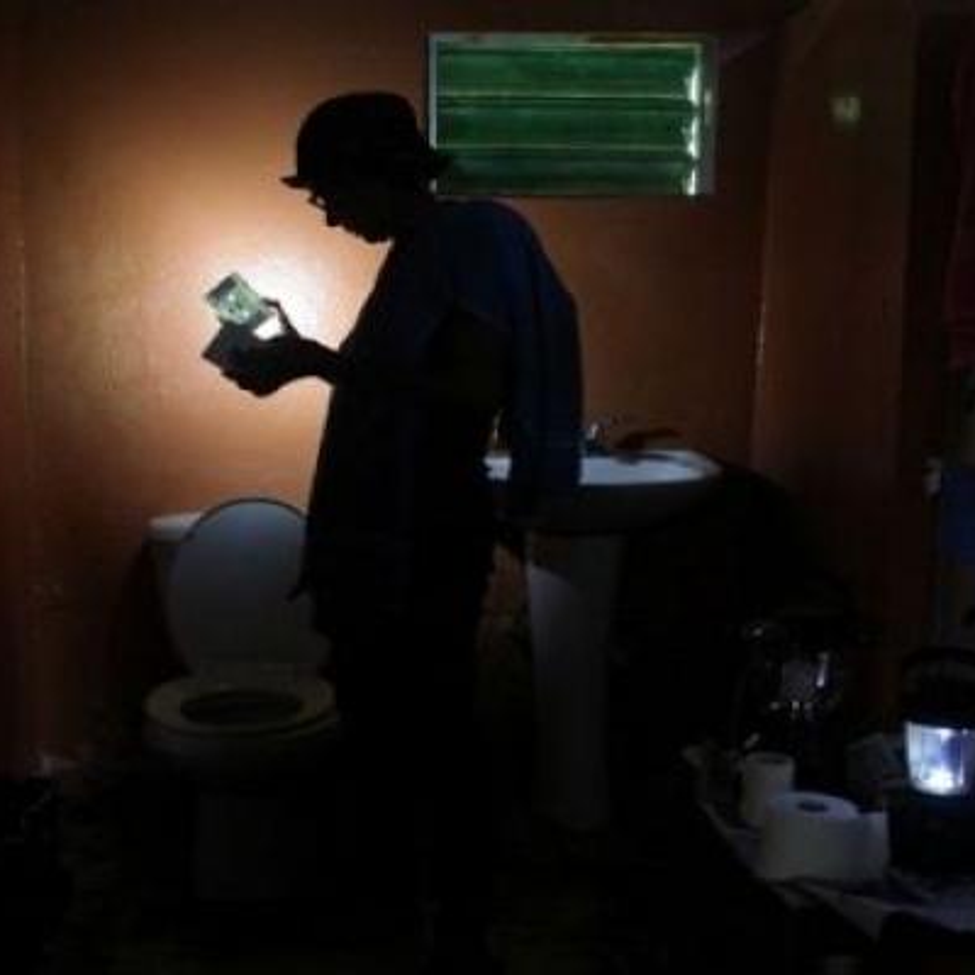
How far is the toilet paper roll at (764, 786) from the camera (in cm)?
170.1
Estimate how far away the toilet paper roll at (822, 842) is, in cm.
153.3
